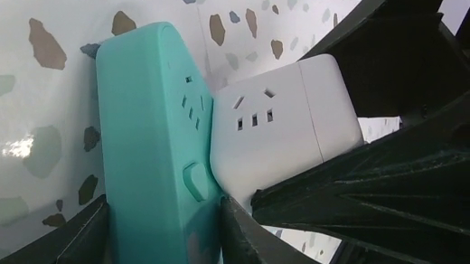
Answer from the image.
Input: Is the white cube plug narrow enough to fit between fingers that open to 4 in?
[A] Yes [B] No
Output: [A] Yes
Input: Horizontally in the image, is the white cube plug on the left or the right of the teal triangular block seen at (154, 151)?
[A] right [B] left
Output: [A] right
